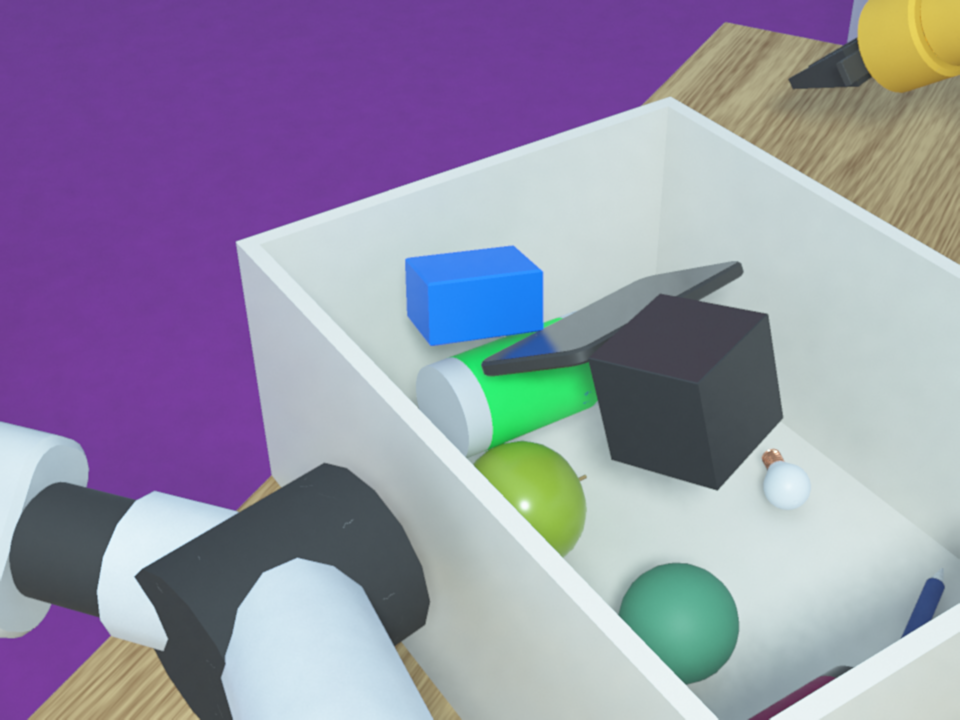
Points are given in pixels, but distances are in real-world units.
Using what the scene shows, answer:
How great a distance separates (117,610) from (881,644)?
394mm

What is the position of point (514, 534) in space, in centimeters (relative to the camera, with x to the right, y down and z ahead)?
(1.4, 7.1, 53.8)

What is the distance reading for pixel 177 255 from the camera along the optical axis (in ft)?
8.86

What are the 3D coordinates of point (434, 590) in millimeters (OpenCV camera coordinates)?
(-22, 111, 640)

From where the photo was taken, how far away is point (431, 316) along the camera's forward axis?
0.70 m

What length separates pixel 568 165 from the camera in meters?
0.81

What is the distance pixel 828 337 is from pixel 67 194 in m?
2.42

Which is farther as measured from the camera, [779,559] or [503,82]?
[503,82]

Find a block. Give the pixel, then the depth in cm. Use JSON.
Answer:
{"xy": [474, 294], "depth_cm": 70.2}

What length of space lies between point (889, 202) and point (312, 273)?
53.2 centimetres

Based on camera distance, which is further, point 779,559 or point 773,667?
point 779,559

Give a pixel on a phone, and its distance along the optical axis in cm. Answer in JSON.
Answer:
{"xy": [604, 320], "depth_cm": 69.4}

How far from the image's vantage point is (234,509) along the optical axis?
2110 mm

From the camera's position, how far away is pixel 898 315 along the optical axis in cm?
72.3

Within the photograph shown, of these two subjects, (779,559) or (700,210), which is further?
(700,210)

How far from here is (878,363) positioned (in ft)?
2.46

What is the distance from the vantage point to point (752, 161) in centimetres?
78.2

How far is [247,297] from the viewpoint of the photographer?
28.89 inches

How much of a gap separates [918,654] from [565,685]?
5.54 inches
